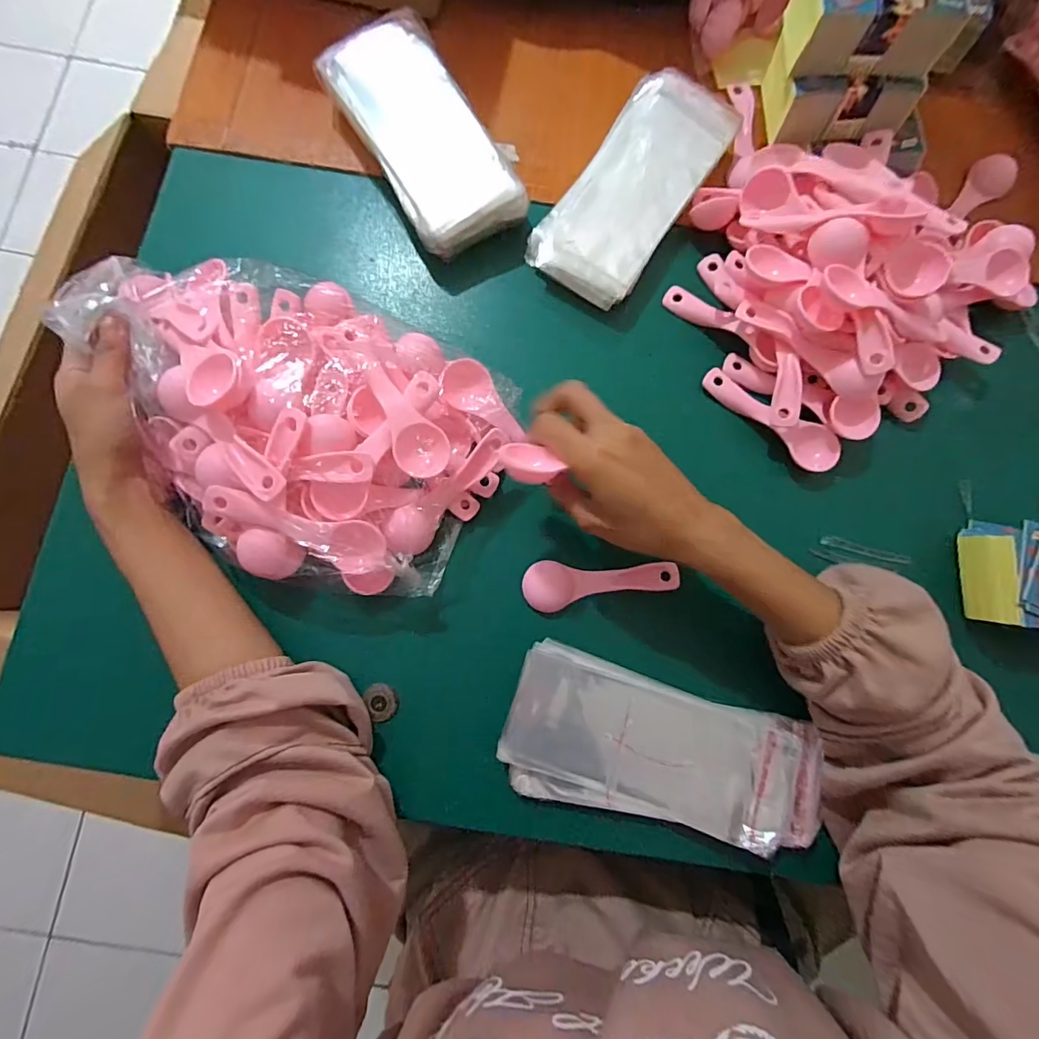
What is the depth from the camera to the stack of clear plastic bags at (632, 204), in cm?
38.8
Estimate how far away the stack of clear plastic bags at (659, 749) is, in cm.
31.4
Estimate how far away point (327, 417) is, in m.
0.295
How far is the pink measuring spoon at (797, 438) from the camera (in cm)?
36.9
